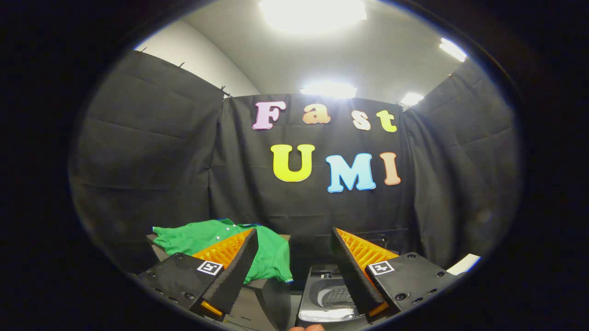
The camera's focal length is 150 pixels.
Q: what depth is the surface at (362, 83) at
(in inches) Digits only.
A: 85.6
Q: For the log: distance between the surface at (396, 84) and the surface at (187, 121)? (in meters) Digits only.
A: 3.262
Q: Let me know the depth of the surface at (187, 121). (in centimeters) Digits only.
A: 80.5
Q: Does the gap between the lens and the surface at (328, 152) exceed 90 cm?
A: yes
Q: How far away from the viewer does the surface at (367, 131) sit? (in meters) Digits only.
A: 1.135
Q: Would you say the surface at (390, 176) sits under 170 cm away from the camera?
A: yes
